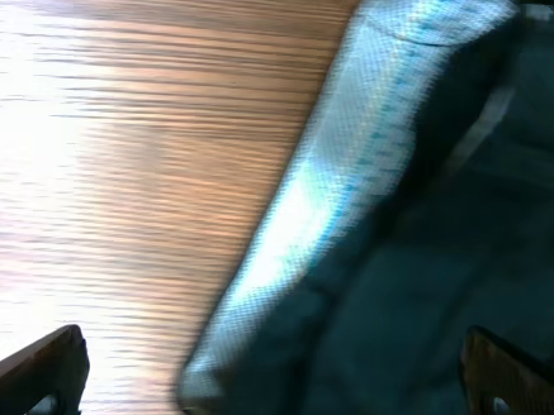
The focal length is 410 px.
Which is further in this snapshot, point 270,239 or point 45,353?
point 270,239

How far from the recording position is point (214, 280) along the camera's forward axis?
153mm

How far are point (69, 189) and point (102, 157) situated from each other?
0.016m

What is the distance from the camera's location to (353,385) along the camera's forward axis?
164 millimetres

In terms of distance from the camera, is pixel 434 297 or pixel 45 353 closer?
pixel 45 353

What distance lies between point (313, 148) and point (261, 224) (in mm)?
33

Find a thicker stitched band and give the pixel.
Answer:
(353, 189)

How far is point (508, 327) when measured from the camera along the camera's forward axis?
172 mm

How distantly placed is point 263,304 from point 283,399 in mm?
41

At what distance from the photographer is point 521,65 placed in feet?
0.492

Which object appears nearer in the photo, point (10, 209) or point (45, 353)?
point (45, 353)

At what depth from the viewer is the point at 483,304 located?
167 millimetres

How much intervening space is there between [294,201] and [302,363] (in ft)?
0.210

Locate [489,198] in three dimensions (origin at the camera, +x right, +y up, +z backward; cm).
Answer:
(8.3, 0.4, -15.9)

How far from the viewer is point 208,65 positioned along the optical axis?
0.447ft

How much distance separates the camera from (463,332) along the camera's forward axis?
0.167 meters

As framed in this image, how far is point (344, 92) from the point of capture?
5.59 inches

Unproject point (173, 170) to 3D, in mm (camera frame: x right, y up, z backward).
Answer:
(-36, 13, -142)
